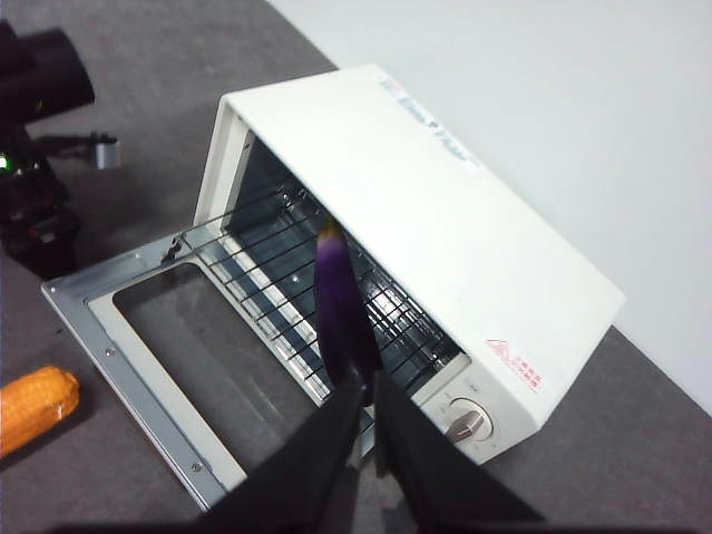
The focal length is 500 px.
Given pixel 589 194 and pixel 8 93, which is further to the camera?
pixel 589 194

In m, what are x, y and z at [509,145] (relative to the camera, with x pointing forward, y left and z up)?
(0.763, -0.235, 0.185)

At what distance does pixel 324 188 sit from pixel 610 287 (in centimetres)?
28.8

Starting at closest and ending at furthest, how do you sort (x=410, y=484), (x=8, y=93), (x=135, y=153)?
(x=410, y=484) → (x=8, y=93) → (x=135, y=153)

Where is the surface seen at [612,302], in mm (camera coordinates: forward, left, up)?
(462, -237, -33)

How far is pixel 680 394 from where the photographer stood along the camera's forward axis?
74.2 centimetres

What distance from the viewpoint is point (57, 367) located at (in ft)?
1.449

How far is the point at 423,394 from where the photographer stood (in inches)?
16.30

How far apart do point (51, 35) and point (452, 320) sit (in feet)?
1.122

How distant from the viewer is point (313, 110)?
464mm

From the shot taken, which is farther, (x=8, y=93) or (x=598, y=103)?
(x=598, y=103)

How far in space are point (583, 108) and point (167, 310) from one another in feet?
1.910

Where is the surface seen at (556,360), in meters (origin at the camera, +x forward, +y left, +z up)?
(0.386, -0.155, -0.072)

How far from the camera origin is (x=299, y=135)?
1.425ft

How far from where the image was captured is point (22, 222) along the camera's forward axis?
1.208ft

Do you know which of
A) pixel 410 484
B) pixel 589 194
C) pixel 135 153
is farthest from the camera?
pixel 589 194

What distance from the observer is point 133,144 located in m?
0.627

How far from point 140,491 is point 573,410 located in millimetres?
507

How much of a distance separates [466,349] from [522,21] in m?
0.525

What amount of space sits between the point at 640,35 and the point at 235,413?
2.061 ft

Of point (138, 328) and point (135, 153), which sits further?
point (135, 153)

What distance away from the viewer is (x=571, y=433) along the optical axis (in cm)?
61.8

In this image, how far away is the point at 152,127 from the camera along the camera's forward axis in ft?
2.151
